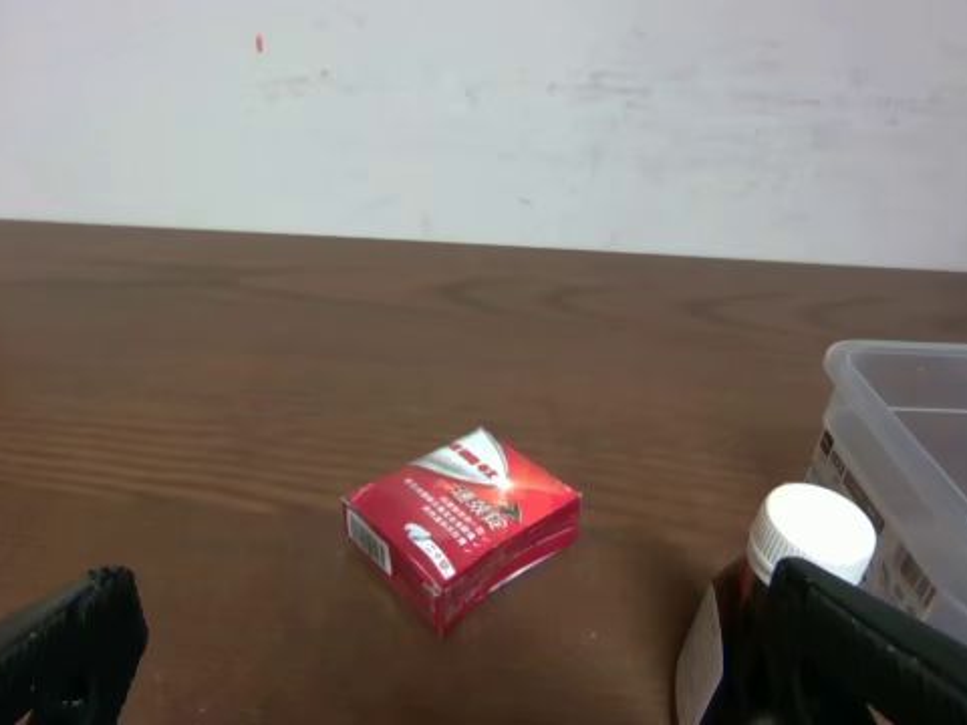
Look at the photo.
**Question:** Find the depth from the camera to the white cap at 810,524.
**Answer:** Roughly 18.3 cm.

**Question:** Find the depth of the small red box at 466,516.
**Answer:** Roughly 28.1 cm.

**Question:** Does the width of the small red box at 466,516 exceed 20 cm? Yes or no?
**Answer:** No

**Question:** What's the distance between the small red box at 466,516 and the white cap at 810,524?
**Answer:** Close to 13.6 cm.

